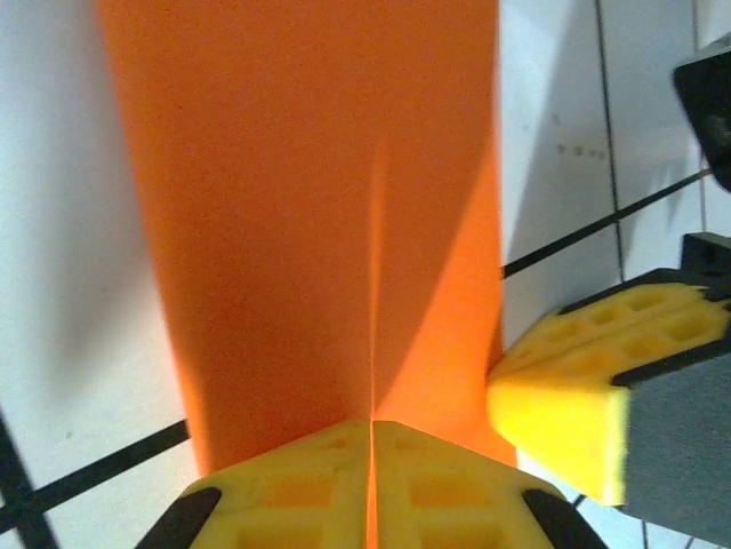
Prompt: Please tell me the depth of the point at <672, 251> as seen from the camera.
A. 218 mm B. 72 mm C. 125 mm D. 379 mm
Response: A

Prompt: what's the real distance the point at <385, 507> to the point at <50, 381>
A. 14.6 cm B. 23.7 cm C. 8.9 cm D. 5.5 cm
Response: D

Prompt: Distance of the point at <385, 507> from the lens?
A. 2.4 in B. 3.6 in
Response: A

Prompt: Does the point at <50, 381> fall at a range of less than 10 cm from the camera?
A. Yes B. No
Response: A

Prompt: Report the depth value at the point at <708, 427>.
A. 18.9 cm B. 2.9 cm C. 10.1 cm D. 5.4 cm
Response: C

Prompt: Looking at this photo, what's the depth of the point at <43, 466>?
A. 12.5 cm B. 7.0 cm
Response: B

